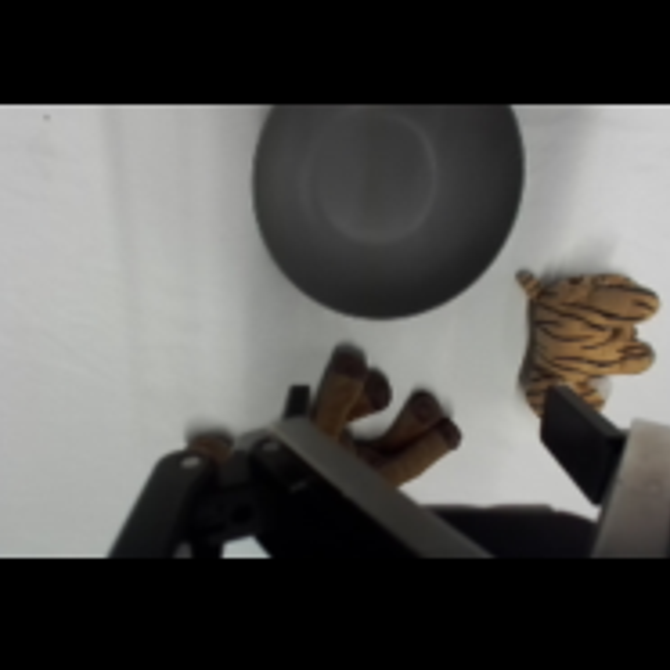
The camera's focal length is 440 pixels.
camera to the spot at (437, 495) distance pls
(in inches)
Approximately 18.1 in.
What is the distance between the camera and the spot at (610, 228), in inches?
Approximately 14.2 in.
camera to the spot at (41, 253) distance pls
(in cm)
Approximately 33.9 cm.
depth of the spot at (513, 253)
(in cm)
Approximately 36.5 cm.
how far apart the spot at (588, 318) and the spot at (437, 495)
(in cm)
Approximately 23.6 cm.
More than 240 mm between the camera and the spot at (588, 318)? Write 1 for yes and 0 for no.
1
